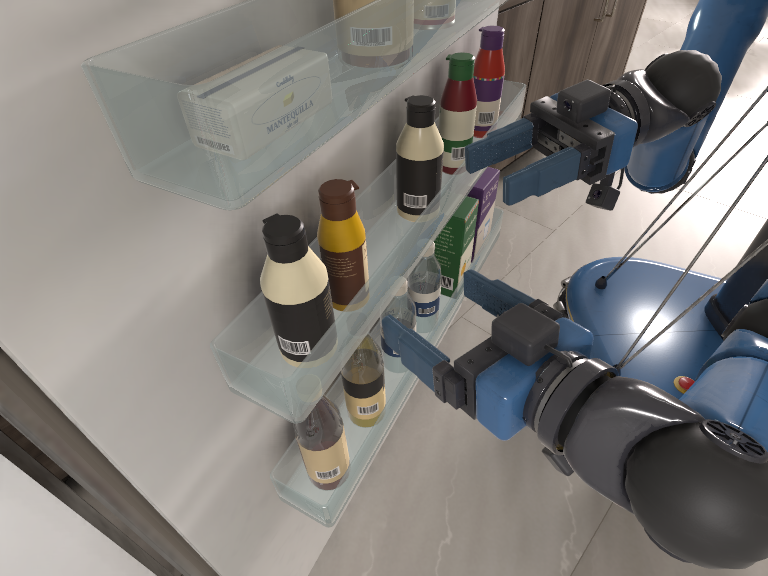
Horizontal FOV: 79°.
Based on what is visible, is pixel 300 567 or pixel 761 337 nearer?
pixel 761 337

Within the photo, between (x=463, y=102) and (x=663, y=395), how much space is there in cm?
53.5

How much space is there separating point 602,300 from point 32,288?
1154 millimetres

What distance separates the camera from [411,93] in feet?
2.147

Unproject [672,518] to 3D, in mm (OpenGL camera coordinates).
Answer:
(147, -118, -238)

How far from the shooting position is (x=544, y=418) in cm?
29.6

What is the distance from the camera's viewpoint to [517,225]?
71.92 inches

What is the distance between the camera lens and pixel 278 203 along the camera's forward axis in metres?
0.464

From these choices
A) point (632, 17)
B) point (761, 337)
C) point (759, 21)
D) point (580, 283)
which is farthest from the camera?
point (632, 17)

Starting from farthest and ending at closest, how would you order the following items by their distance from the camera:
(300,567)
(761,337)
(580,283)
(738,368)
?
(580,283), (300,567), (761,337), (738,368)

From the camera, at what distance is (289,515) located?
2.429 feet

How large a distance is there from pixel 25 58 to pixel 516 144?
0.398 meters

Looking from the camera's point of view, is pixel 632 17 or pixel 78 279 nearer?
pixel 78 279

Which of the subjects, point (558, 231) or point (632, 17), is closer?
point (558, 231)

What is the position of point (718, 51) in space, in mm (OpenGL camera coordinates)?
(520, 367, -723)

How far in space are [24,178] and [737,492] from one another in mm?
403

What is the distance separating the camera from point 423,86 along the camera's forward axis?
683mm

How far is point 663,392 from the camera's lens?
278 mm

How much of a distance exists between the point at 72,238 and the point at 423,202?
0.448m

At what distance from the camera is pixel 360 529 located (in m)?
1.041

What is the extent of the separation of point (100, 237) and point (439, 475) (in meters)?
1.003

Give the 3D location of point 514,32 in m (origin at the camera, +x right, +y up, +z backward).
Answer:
(0.425, 0.832, -1.516)

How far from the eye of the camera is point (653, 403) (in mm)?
267
